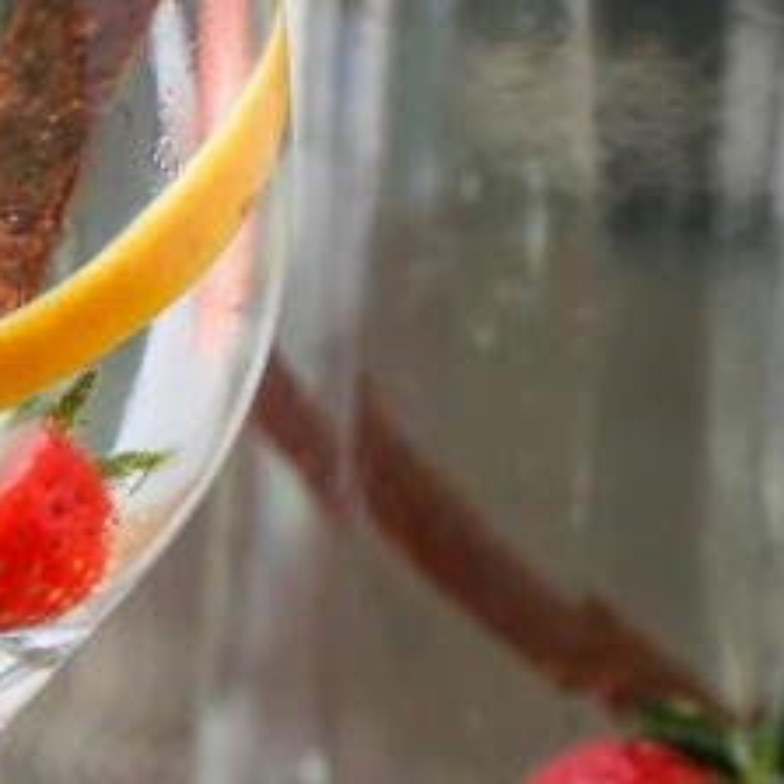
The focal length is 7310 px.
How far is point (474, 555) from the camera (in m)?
0.848
